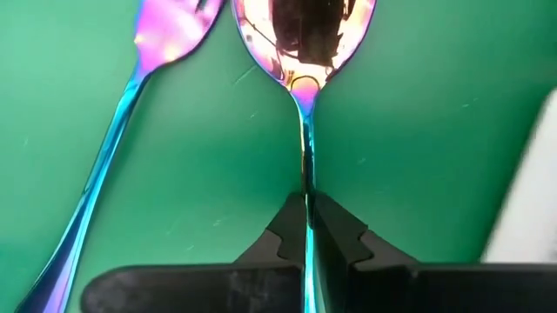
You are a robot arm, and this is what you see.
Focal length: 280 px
| camera depth of point (365, 249) | 6.4cm |
| direct distance the fork at pixel (165, 43)–point (443, 15) | 10.2cm |
| pixel of the iridescent spoon | (299, 35) |
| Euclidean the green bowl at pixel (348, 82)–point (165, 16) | not in view |
